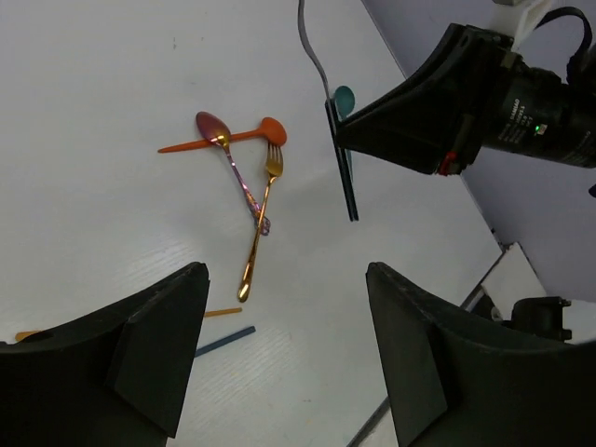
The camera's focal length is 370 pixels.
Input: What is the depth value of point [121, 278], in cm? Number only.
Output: 32.4
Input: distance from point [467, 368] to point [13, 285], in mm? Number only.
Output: 334
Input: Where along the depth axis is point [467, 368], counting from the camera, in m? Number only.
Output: 0.062
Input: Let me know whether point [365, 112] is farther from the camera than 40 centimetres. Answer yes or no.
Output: No.
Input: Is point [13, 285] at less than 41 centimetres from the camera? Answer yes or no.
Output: Yes.
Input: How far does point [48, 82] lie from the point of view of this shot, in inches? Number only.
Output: 13.5
